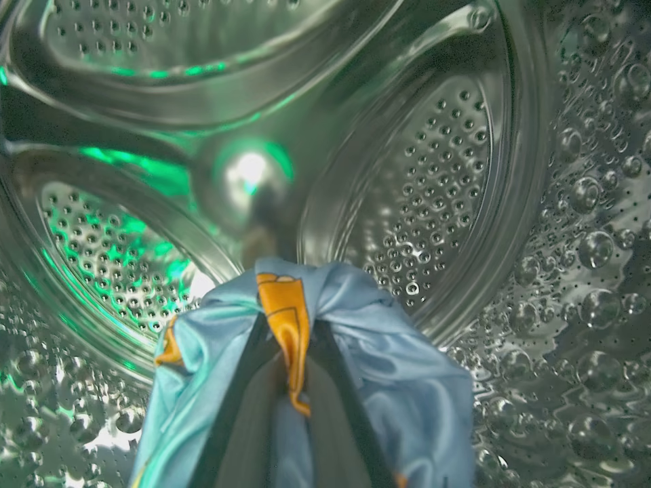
[request] How much is the distance from the drum at (425, 169) to the surface at (375, 84)?
Options: 15.7 centimetres | 9.5 centimetres | 3.4 centimetres | 5.7 centimetres
[reply] 9.5 centimetres
[request] What distance separates the surface at (165, 241) from the camera?
Options: 9.0 centimetres | 64.2 centimetres | 17.4 centimetres | 33.4 centimetres
[reply] 33.4 centimetres
[request] Please tell me the depth of the drum at (425, 169) as seen from the camera.
Options: 48.3 centimetres | 17.0 centimetres | 34.1 centimetres | 24.1 centimetres
[reply] 34.1 centimetres
